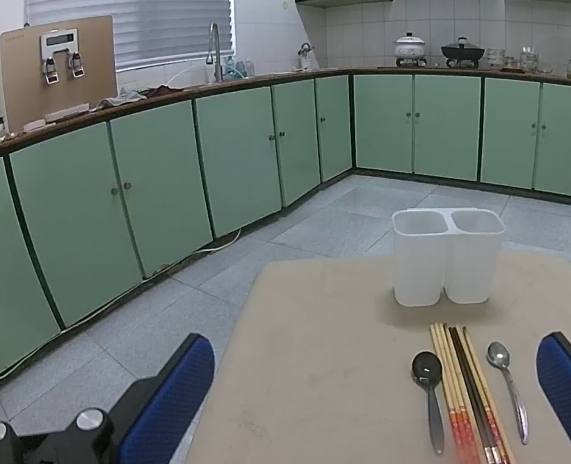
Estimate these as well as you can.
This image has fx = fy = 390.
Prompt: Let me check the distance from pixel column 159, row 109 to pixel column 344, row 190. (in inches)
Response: 55.2 inches

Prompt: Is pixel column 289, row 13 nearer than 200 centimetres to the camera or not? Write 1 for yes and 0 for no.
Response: 0

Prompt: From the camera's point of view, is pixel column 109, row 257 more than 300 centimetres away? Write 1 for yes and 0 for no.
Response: 0

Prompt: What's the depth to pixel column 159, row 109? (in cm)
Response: 150.4 centimetres

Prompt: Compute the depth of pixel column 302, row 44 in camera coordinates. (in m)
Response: 2.851 metres

